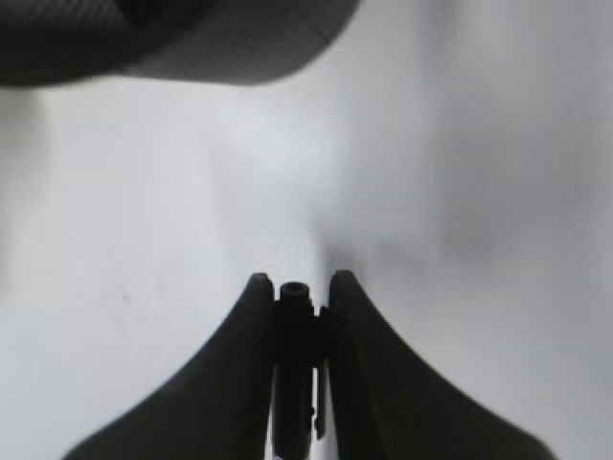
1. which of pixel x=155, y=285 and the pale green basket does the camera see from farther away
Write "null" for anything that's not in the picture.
null
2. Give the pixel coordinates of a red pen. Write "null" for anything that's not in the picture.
null
